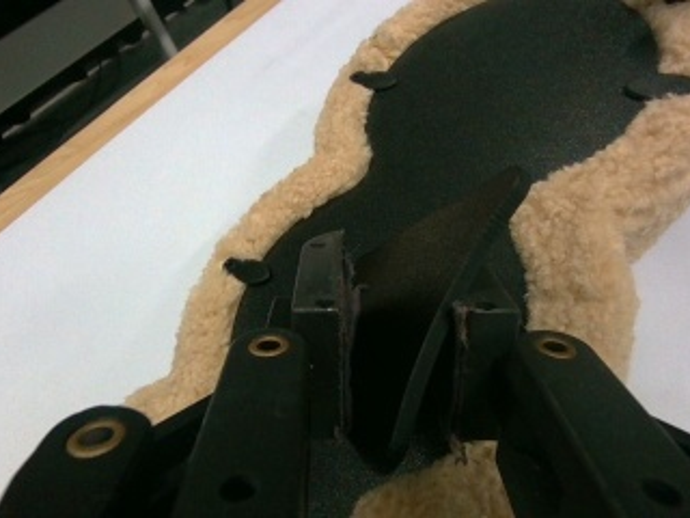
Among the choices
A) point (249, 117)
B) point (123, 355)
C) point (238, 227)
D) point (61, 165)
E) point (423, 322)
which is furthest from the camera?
point (61, 165)

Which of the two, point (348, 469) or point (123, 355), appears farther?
point (123, 355)

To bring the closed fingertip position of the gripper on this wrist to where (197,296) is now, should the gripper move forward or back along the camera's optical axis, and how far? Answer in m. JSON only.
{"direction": "forward", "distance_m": 0.038}

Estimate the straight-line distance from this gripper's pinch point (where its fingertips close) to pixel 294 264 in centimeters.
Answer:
3.8

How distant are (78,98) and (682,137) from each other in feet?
6.737

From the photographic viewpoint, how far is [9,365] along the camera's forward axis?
0.739 feet

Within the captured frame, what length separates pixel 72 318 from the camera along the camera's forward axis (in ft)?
0.766

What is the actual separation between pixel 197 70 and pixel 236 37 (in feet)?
0.153

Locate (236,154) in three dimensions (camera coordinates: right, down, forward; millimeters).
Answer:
(-66, -63, 282)

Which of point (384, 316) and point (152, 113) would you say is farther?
point (152, 113)

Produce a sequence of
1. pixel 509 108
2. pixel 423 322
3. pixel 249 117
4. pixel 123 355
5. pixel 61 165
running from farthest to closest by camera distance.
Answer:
pixel 61 165
pixel 249 117
pixel 123 355
pixel 509 108
pixel 423 322

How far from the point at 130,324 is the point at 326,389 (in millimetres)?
173

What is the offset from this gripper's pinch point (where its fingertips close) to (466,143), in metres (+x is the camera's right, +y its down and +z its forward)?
(0.028, -0.042, 0.026)

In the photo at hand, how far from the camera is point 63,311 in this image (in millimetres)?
238

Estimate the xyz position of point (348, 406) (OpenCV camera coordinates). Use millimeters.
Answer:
(1, 27, 84)

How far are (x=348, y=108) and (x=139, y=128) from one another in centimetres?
22.2

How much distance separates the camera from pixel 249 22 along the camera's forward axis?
1.284 ft

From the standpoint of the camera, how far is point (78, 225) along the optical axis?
28.0cm

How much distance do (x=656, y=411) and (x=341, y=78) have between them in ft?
0.516

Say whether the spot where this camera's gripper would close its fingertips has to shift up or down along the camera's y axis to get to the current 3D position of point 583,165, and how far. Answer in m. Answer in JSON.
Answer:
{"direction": "up", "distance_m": 0.029}

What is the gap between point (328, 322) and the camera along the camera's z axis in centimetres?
7.8

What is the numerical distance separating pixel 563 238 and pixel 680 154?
31 mm

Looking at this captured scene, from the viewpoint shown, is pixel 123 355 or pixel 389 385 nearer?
pixel 389 385

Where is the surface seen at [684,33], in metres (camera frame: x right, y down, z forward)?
(0.086, -0.057, 0.118)

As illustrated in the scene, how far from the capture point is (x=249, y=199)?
0.253m

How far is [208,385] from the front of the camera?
12.5 cm

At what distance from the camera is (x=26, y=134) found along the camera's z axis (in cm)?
168.1
